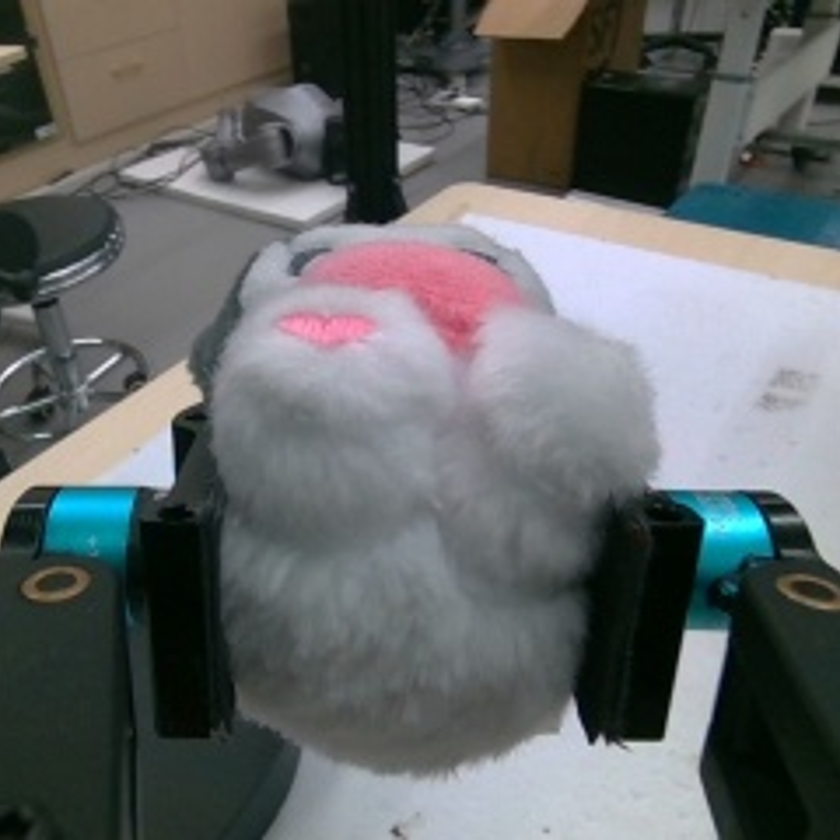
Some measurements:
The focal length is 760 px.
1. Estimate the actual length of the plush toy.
~6.6 cm
